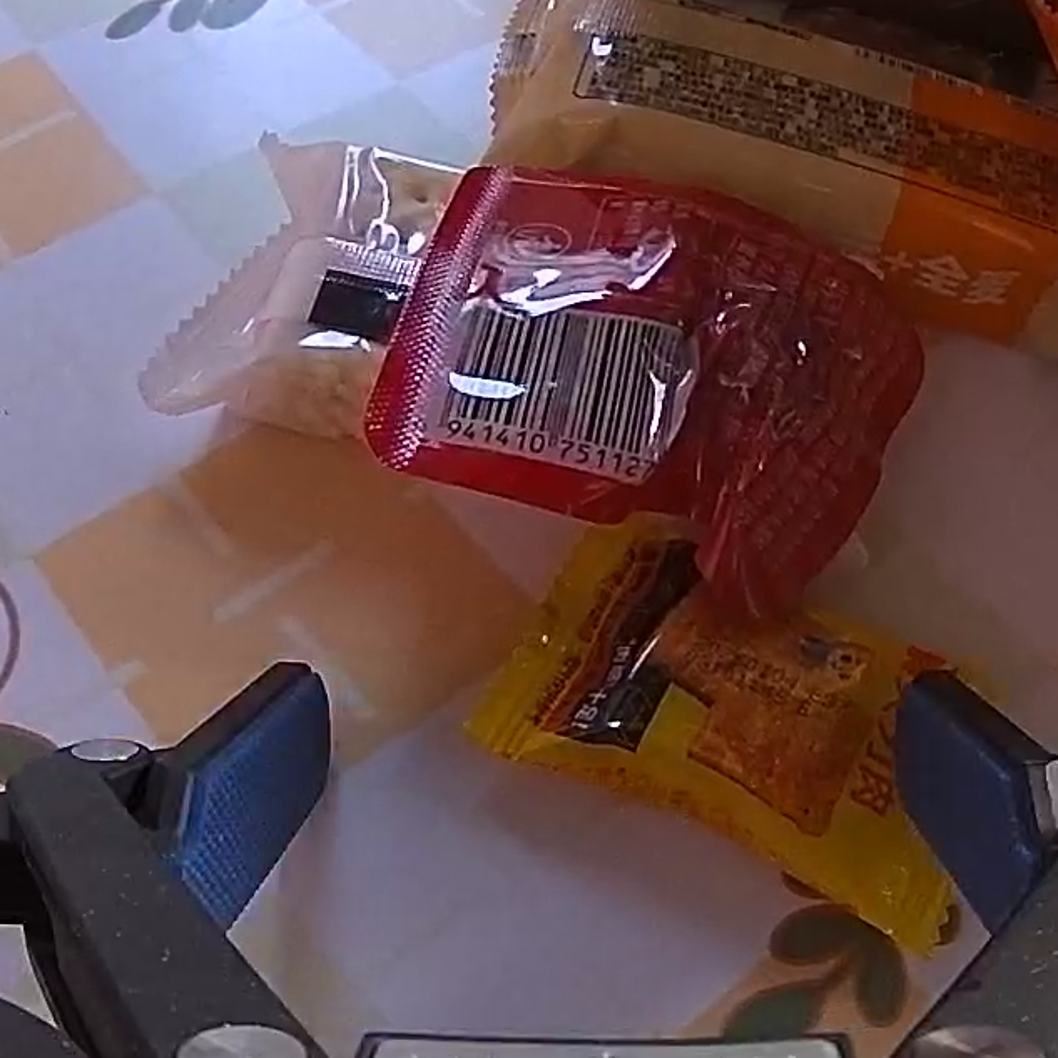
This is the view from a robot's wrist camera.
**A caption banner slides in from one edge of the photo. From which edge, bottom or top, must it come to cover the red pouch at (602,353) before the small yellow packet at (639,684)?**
top

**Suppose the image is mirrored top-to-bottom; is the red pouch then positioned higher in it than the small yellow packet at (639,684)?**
no

